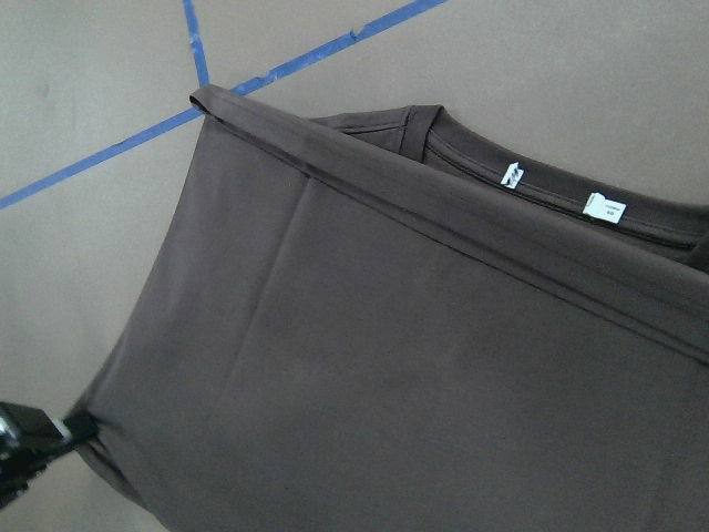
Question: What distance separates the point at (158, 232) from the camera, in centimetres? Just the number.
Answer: 41.1

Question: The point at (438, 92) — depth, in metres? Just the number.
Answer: 0.330

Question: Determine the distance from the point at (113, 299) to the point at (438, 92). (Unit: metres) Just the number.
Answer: 0.304

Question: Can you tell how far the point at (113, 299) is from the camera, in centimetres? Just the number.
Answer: 42.4

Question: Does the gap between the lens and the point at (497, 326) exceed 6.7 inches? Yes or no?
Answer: Yes.

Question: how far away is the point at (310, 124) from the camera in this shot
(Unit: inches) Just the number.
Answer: 13.8

